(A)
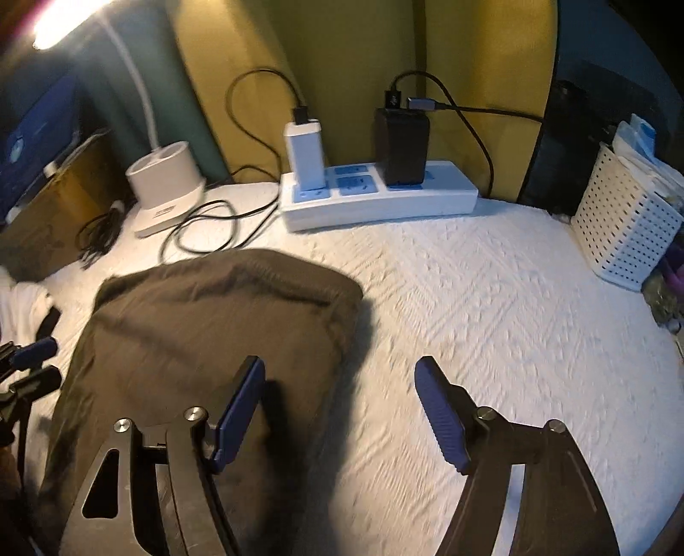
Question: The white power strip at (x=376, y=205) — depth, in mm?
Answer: 218 millimeters from the camera.

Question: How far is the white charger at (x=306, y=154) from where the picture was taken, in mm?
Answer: Somewhere near 196 millimeters.

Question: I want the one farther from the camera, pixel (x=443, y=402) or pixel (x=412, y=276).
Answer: I think pixel (x=412, y=276).

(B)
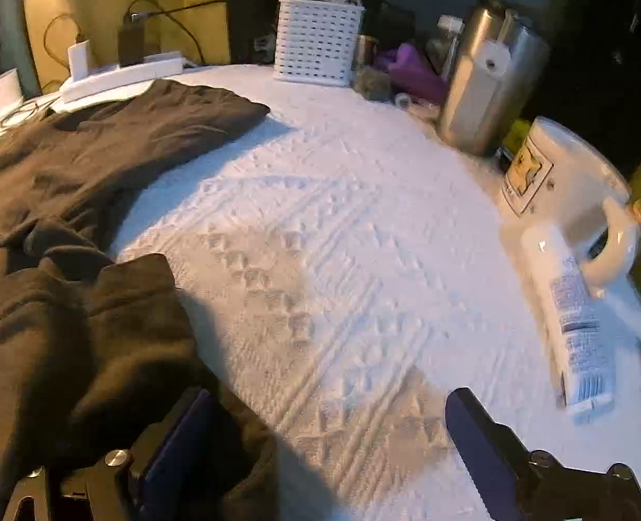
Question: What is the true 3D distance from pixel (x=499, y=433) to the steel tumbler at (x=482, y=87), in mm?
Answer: roughly 272 millimeters

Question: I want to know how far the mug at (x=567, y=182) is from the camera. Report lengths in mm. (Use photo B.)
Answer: The mug at (x=567, y=182) sits about 168 millimeters away.

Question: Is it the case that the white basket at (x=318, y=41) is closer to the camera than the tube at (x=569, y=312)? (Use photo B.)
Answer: no

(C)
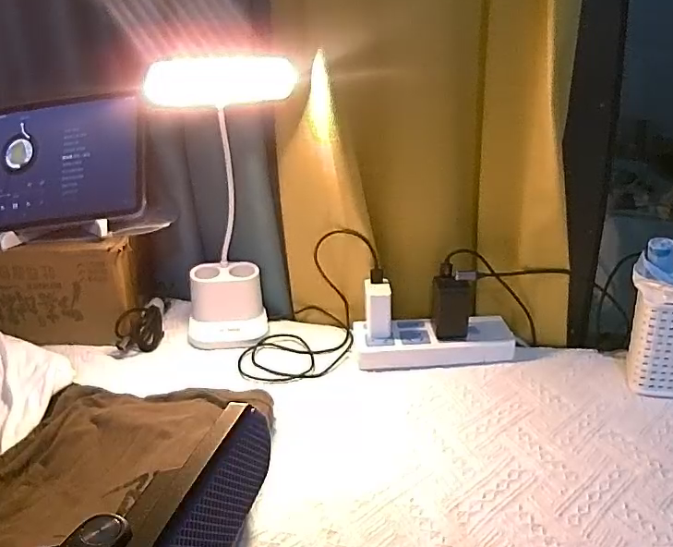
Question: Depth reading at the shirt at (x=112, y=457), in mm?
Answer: Its depth is about 477 millimeters.

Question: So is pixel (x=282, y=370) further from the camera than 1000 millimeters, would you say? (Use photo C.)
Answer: no

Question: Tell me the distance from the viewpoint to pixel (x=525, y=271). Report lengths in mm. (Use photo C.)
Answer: Around 628 millimeters.

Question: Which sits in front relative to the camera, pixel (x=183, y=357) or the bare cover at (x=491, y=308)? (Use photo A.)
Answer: Pretty sure it's pixel (x=183, y=357).

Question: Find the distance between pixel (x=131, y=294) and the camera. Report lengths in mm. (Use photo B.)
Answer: Somewhere near 123 millimeters.

